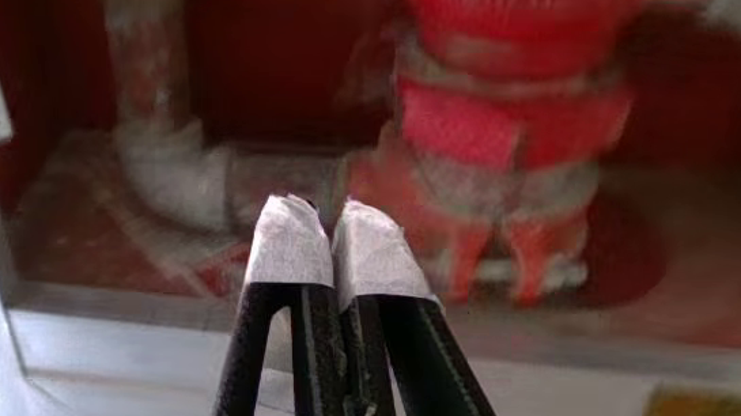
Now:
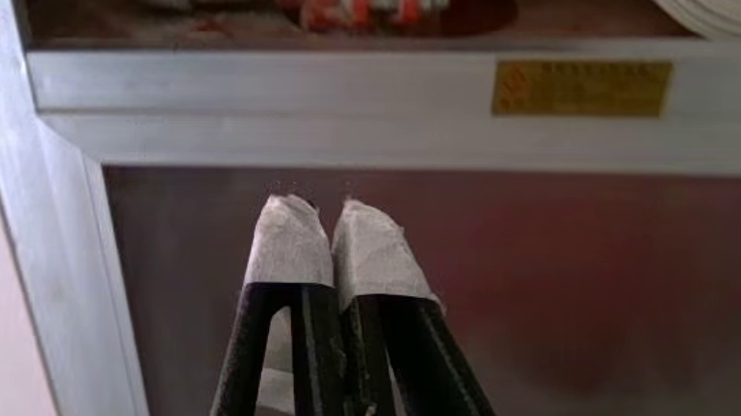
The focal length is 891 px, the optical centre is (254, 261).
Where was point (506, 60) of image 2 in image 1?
[668, 387]
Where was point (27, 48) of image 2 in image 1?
[9, 303]
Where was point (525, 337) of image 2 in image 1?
out of view
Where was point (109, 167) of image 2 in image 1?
out of view
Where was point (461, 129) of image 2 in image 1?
out of view
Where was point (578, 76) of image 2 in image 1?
out of view
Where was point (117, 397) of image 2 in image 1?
out of view
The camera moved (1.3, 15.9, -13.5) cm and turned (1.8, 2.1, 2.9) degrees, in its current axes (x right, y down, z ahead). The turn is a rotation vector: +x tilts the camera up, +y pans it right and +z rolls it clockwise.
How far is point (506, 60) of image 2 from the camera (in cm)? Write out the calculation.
Match in image 1: (668, 387)
Lens distortion: small
Without the rotation = (668, 387) rotated by (-1.8, -2.1, -2.9) degrees = (637, 393)
Parallax in y = 393 − 60 = 333 px
Pixels from centre = 393 − 261 = 132 px
Depth = (focal length × move down − pixels from centre × move ahead) / parallax = (891 × 15.9 − 132 × (-13.5)) / 333 = (14166.9 − (-1782)) / 333 = 15948.9 / 333 = 47.9 cm
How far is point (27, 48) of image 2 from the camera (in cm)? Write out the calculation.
Match in image 1: (9, 303)
Lens distortion: small
Without the rotation = (9, 303) rotated by (-1.8, -2.1, -2.9) degrees = (-24, 345)
Parallax in y = 345 − 48 = 297 px
Pixels from centre = 345 − 261 = 84 px
Depth = (focal length × move down − pixels from centre × move ahead) / parallax = (891 × 15.9 − 84 × (-13.5)) / 297 = (14166.9 − (-1134)) / 297 = 15300.9 / 297 = 51.5 cm
